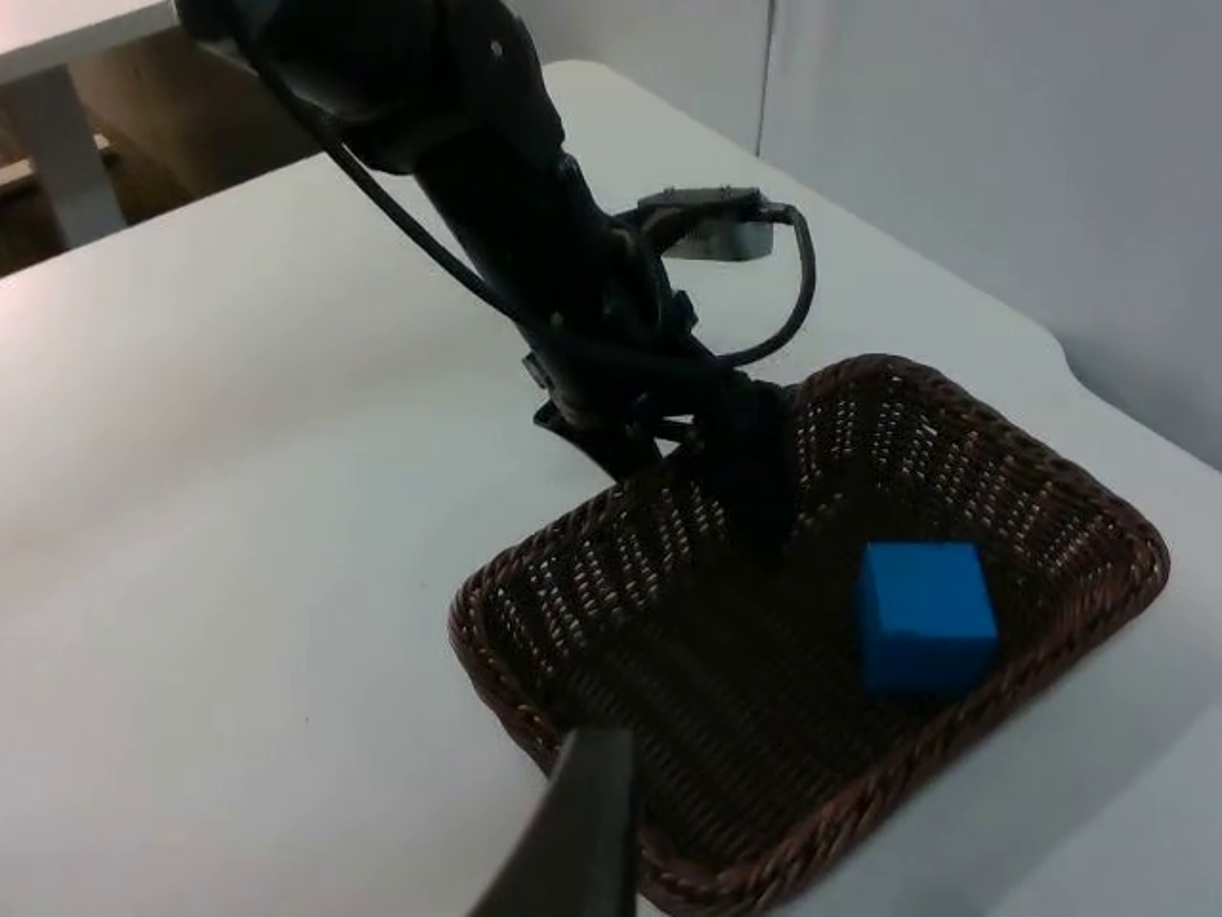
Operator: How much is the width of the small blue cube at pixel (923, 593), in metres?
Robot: Around 0.06 metres, I'd say.
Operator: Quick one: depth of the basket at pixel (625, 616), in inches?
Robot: The basket at pixel (625, 616) sits about 22 inches away.
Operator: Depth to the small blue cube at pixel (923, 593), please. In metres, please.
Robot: Roughly 0.51 metres from the viewpoint.
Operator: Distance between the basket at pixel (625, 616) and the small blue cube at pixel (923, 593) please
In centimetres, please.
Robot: Roughly 14 centimetres in a straight line.
